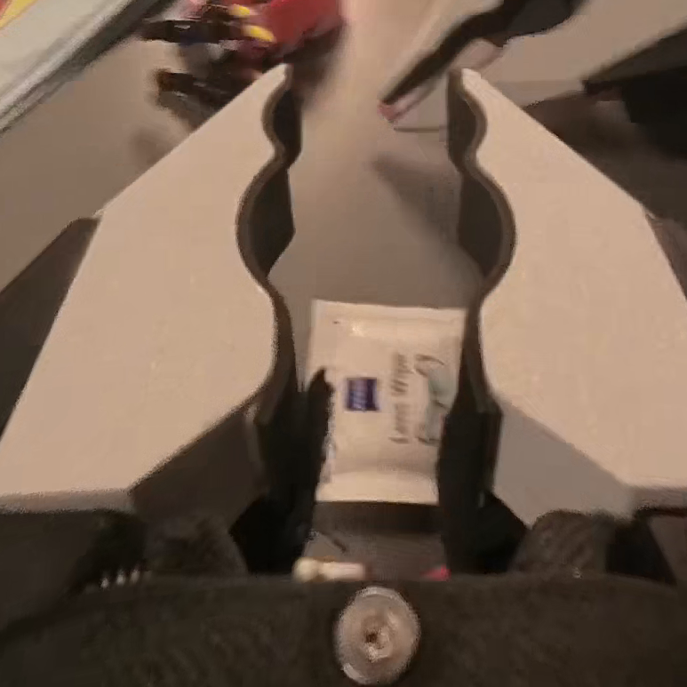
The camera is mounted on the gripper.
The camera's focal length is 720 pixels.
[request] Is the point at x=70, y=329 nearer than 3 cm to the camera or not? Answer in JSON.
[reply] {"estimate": false}
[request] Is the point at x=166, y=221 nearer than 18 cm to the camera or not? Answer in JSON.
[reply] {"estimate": true}
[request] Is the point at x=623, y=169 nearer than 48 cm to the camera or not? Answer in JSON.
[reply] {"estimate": true}
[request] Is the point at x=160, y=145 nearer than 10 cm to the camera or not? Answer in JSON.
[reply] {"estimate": false}
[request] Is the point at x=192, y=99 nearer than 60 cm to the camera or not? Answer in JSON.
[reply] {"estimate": true}
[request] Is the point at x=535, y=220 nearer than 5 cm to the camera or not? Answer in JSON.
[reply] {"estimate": false}
